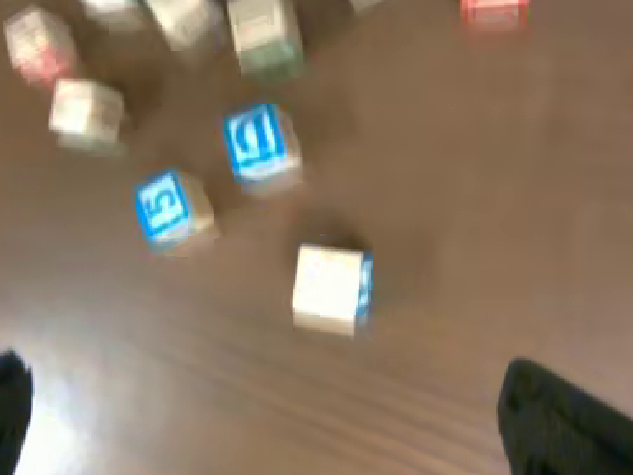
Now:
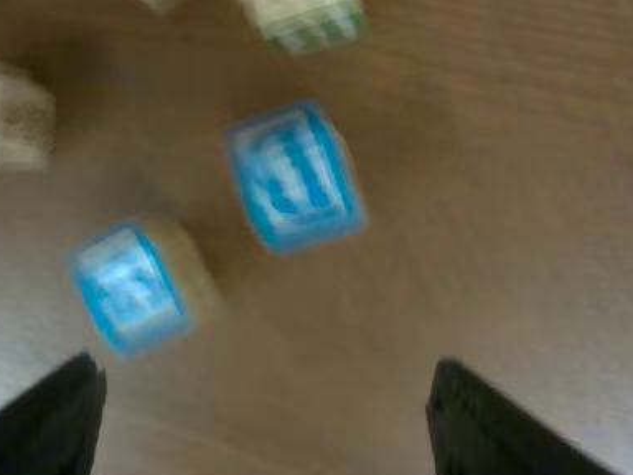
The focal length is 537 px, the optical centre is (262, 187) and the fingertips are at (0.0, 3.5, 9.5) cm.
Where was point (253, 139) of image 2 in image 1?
[237, 121]
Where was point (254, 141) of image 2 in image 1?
[238, 121]
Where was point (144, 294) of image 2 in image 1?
[165, 200]
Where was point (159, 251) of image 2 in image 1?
[179, 181]
